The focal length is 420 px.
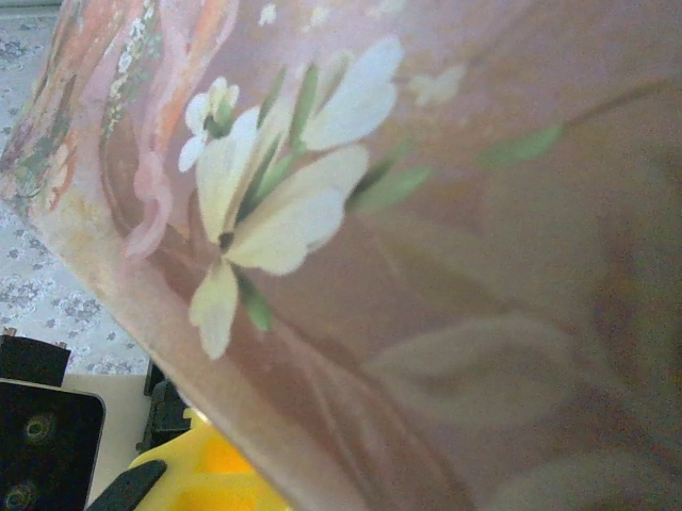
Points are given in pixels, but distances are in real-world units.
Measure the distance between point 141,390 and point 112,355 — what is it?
0.601 meters

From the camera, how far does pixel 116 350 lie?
0.683 metres

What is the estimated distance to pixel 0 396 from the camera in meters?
0.116

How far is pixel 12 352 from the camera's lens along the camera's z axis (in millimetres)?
125

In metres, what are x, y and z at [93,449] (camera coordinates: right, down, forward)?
(-0.081, 0.063, 0.133)

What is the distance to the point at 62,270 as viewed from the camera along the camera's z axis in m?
0.646

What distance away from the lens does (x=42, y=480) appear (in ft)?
0.397

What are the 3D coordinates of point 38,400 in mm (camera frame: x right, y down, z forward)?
(-92, 44, 125)

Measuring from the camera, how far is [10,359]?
4.85 inches

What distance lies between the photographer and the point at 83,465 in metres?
0.130

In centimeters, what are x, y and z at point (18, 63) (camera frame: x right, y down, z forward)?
(-49.6, -29.6, 63.3)

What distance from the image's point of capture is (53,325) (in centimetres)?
63.6

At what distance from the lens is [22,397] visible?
0.397 feet
